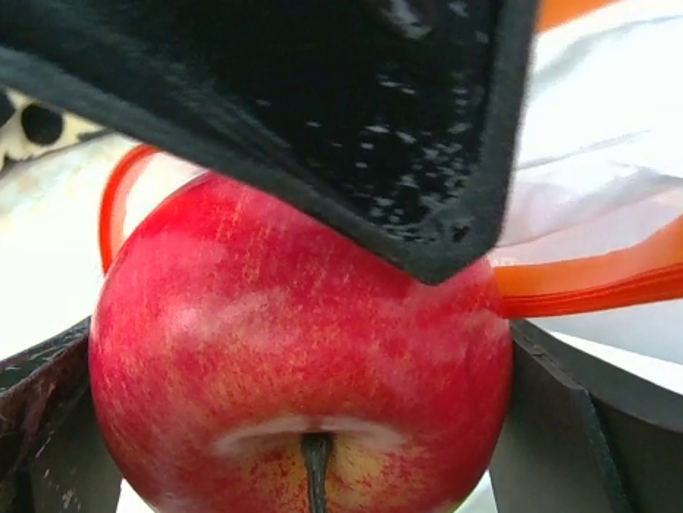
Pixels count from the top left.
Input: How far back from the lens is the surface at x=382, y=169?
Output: 6.4 cm
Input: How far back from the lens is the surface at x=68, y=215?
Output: 36.4 cm
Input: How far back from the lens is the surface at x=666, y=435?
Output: 6.8 cm
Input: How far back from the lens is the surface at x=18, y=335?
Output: 32.0 cm
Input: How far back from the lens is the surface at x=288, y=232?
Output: 8.5 cm
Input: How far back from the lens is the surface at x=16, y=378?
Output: 9.0 cm
